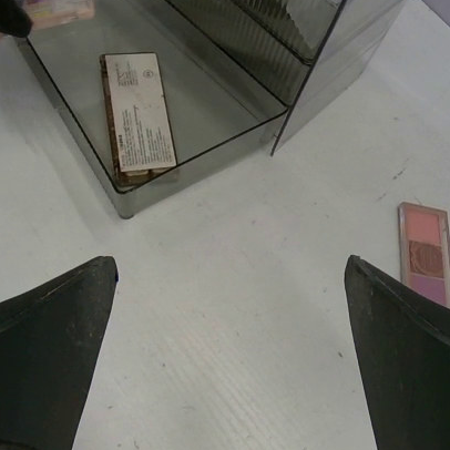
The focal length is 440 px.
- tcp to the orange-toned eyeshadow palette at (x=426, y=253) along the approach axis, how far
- Approximately 14.2 centimeters
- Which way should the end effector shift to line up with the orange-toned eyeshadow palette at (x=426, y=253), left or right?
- Right
